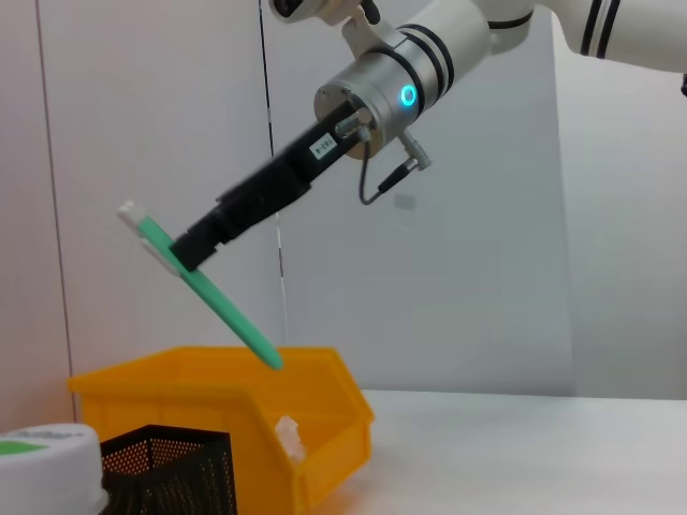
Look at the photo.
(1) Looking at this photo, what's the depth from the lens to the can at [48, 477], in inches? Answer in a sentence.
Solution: In camera coordinates, the can at [48, 477] has a depth of 6.0 inches.
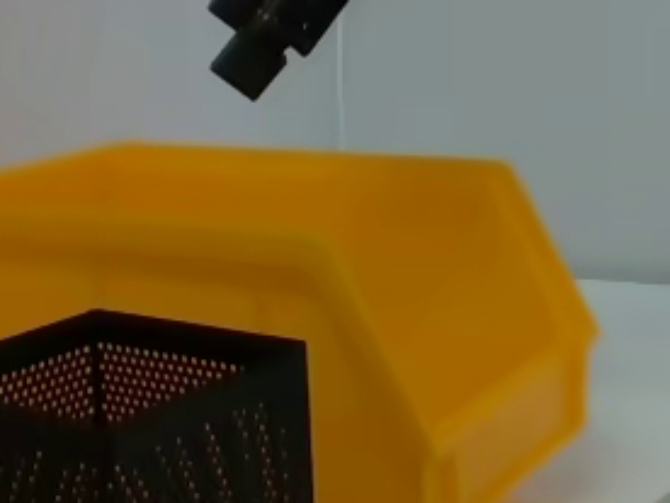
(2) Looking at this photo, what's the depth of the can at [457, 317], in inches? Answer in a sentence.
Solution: In camera coordinates, the can at [457, 317] has a depth of 21.3 inches.
